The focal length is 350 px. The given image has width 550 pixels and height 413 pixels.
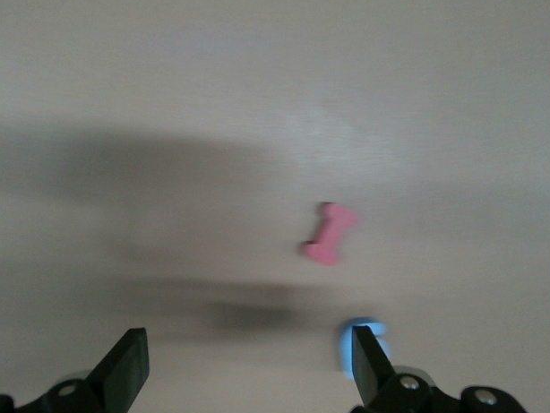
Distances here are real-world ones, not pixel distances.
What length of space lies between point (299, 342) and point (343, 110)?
0.13 meters

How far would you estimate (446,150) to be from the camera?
18.8 cm

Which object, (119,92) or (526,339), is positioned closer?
(119,92)

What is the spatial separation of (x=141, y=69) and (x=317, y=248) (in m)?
0.13

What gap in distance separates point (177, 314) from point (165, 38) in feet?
0.46

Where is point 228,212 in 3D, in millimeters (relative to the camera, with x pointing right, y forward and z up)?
(-24, 180, -3)

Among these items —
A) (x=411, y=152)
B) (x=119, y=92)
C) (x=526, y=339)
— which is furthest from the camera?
(x=526, y=339)

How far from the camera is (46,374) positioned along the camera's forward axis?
7.11 inches

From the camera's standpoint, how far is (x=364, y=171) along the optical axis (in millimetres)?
185

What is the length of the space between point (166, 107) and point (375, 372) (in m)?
0.15

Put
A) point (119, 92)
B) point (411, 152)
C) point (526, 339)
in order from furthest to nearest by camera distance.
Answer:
1. point (526, 339)
2. point (411, 152)
3. point (119, 92)

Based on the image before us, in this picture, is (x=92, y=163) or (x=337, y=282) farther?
(x=337, y=282)

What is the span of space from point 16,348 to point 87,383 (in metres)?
0.10

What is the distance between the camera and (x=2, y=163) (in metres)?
0.16

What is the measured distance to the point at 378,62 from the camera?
177 mm

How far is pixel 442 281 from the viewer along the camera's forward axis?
0.20 m

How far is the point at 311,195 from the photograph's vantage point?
18.3cm

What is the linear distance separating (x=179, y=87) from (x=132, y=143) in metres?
0.04

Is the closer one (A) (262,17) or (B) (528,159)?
(A) (262,17)

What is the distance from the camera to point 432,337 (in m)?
0.20

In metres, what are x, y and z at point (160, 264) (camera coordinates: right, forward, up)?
(-0.059, 0.179, -0.030)

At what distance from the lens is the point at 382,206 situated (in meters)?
0.19

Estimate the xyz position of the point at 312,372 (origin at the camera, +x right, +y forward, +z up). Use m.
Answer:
(0.021, 0.197, -0.095)
